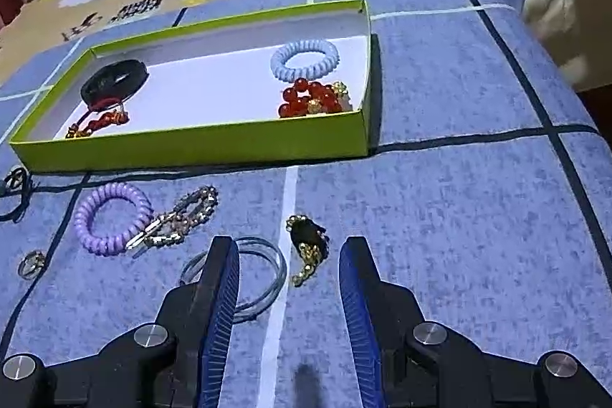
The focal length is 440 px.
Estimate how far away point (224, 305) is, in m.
0.098
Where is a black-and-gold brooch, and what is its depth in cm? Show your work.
Position in the image: (309, 239)
Edges: (305, 216), (311, 277)
Size in the image = √((311 − 305)² + (277 − 216)²) = 61 px
Real size ≈ 3.0 cm
Depth = focal length × real size ÷ size in the image = 440 × 3.0 ÷ 61 = 21.6 cm
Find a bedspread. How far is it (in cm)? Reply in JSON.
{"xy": [490, 205], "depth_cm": 20.4}
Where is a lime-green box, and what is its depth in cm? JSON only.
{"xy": [203, 151], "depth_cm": 26.8}
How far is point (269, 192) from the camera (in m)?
0.249
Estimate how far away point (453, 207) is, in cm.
20.9
